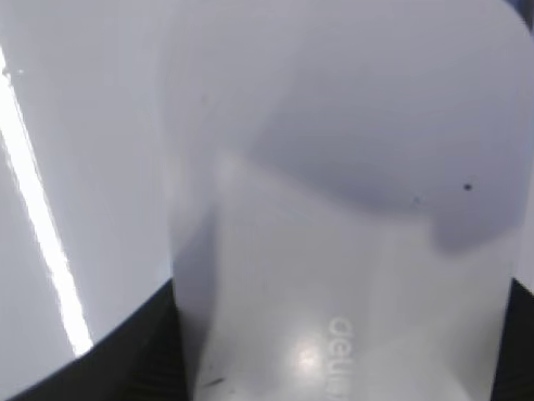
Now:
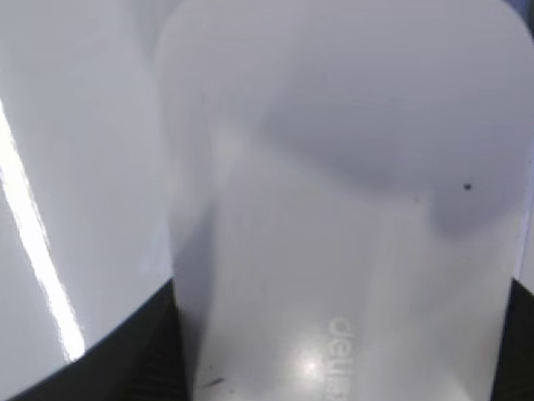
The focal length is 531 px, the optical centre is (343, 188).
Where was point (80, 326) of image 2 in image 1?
[88, 321]
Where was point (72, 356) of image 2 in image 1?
[77, 353]
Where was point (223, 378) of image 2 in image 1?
moved
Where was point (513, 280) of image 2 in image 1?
on the gripper
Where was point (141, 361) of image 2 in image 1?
on the gripper
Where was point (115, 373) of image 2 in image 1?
on the gripper
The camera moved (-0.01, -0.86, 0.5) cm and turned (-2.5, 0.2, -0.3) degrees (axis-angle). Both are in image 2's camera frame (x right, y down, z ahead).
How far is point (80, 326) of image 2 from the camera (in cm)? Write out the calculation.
Same point in image 1: (88, 321)
Lens distortion: small
Corrected for the turn = (88, 321) rotated by (2.5, -0.2, 0.3) degrees = (88, 296)
Parallax in y = 296 − 326 = -30 px
Pixels from centre = 296 − 188 = 108 px
Depth = (focal length × move down − pixels from centre × move ahead) ÷ parallax = (531 × (-0.86) − 108 × 0.5) ÷ (-30) = (-456.66 − 54) ÷ (-30) = -510.66 ÷ (-30) = 17.0 cm
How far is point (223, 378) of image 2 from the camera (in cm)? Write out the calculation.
Same point in image 1: it moved, so can't triangulate
Depth ≈ 9.9 cm
